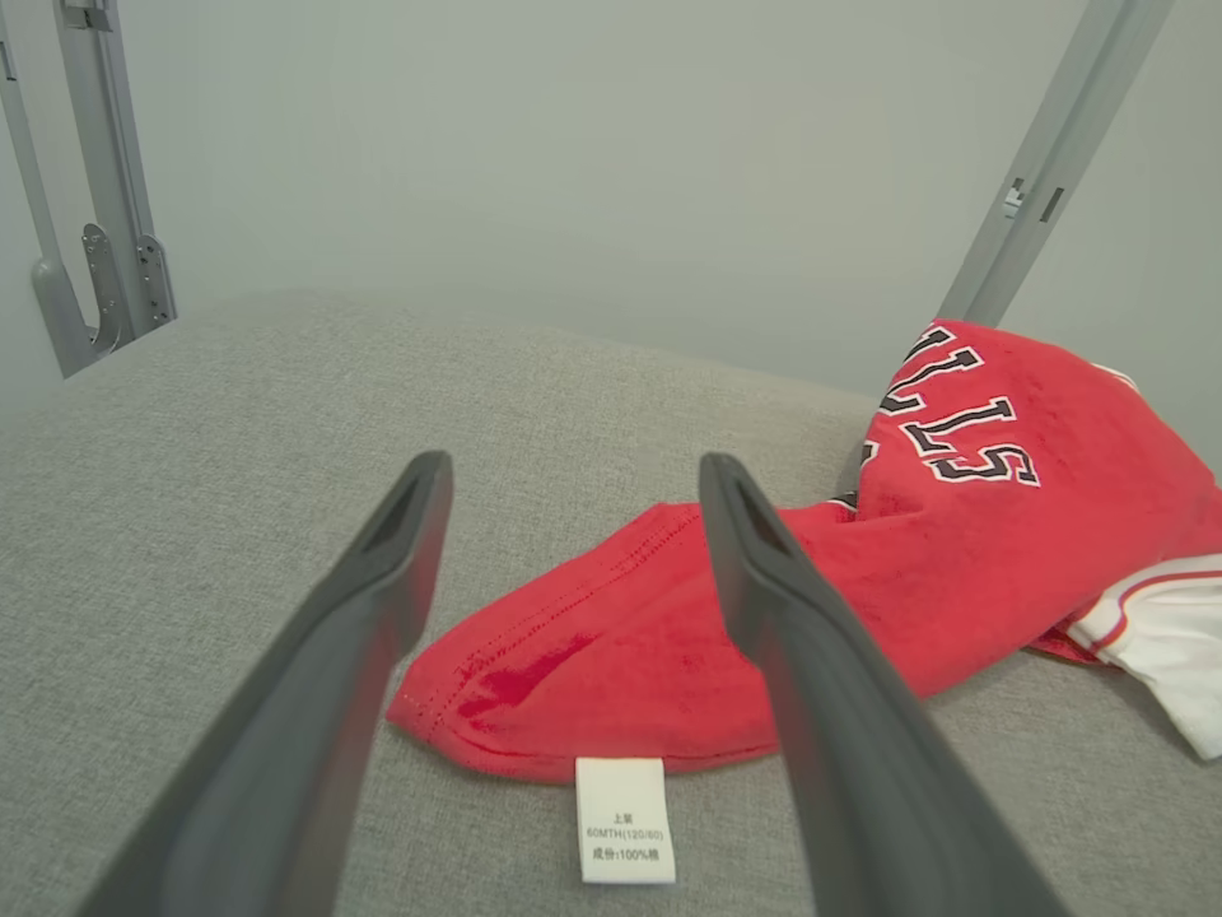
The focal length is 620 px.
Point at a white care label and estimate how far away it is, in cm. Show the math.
Location: (624, 819)
Edges: (578, 823), (667, 819)
Apparent size = √((667 - 578)² + (823 - 819)²) = 89 px
Real size ≈ 2.5 cm
Distance = focal length × real size / apparent size = 620 × 2.5 / 89 = 17.4 cm
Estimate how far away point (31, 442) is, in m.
0.28
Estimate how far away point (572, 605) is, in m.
0.23
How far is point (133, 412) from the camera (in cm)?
30.9
